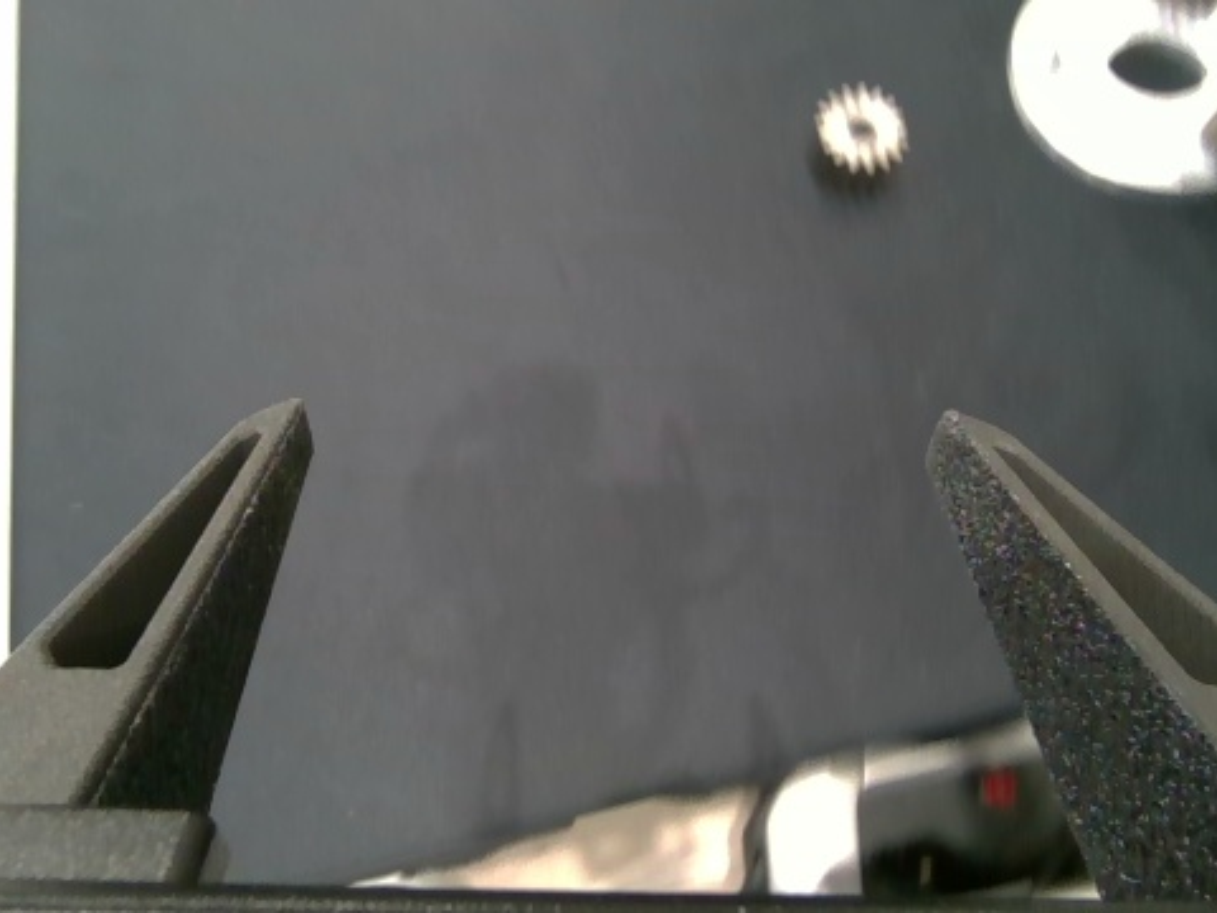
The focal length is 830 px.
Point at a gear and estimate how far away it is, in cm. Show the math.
Position in the image: (860, 115)
Edge pixels: (820, 141), (901, 121)
Span in pixels = sqrt((901 - 820)**2 + (141 - 121)**2) = 83 px
Real span ~ 4.2 cm
Depth = focal length * real span / span in pixels = 830 * 4.2 / 83 = 42.0 cm
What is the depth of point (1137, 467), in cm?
36.4
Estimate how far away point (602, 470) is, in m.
0.38
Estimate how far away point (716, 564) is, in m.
0.37
